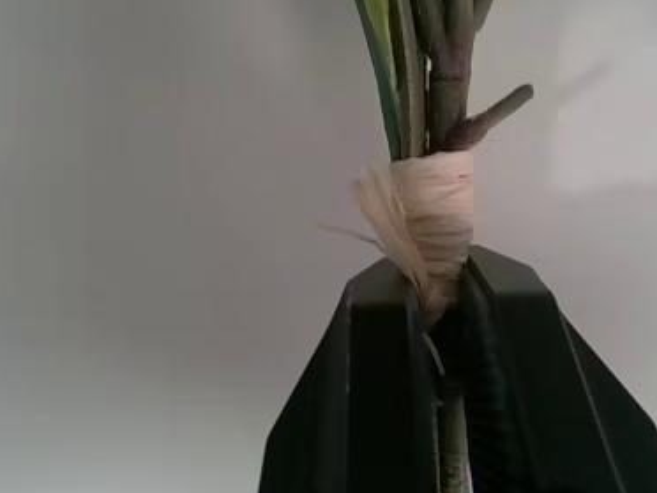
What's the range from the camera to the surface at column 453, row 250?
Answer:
Its depth is about 0.087 metres.
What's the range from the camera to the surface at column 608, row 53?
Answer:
Its depth is about 0.112 metres.
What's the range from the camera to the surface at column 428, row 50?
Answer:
Its depth is about 0.084 metres.
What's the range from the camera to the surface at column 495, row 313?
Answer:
Its depth is about 0.074 metres.
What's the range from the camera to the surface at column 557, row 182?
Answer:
Its depth is about 0.113 metres.
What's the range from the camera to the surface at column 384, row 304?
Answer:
Its depth is about 0.076 metres.
